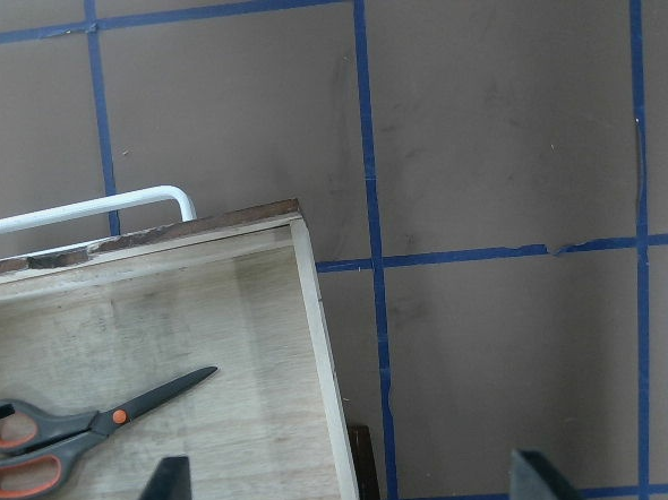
<question>How much do the fingers need to go left or right to get in line with the whole scissors near (54, 441)?</question>
<answer>left: 0.201 metres</answer>
<question>Distance the end effector must still advance to come level with the whole scissors near (54, 441)?</question>
<answer>0.216 metres</answer>
